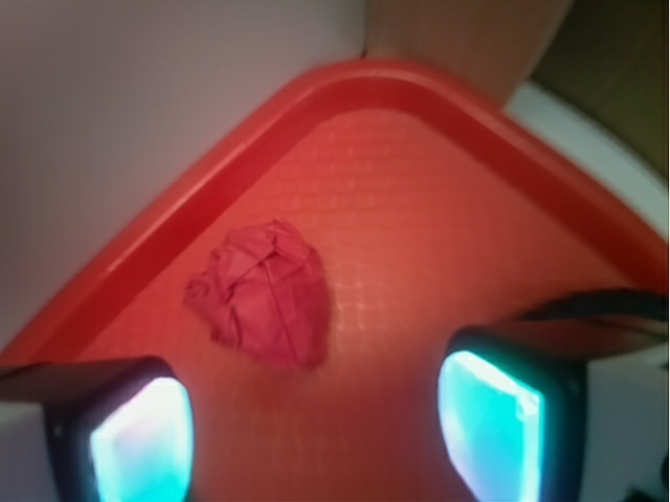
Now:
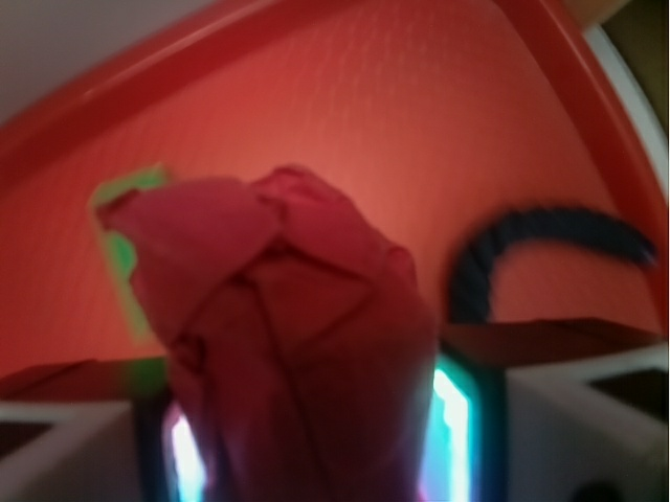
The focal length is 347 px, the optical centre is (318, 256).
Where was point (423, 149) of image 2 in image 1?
[383, 286]
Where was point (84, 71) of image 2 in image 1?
[23, 321]
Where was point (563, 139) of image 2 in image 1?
[528, 219]
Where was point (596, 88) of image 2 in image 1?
[542, 159]
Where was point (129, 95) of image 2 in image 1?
[72, 331]
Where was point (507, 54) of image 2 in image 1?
[436, 157]
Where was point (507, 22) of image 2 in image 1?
[424, 124]
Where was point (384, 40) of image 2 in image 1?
[308, 190]
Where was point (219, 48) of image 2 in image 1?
[147, 257]
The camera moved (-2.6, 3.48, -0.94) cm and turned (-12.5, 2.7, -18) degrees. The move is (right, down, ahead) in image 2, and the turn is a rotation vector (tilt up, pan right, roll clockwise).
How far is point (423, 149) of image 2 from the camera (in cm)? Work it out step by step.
Same point in image 1: (383, 286)
Lens distortion: small
Corrected for the turn = (383, 286) rotated by (12.5, -2.7, 18) degrees = (366, 227)
Parallax in y = 227 - 149 = 78 px
Pixels from centre = 227 - 256 = -29 px
Depth = (focal length * move down - pixels from centre * move ahead) / parallax = (347 * 3.48 - (-29) * (-0.94)) / 78 = (1207.56 - 27.26) / 78 = 1180.3 / 78 = 15.1 cm
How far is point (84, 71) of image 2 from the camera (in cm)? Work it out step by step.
Same point in image 1: (23, 321)
Lens distortion: too large to triangulate
Depth ≈ 12.8 cm
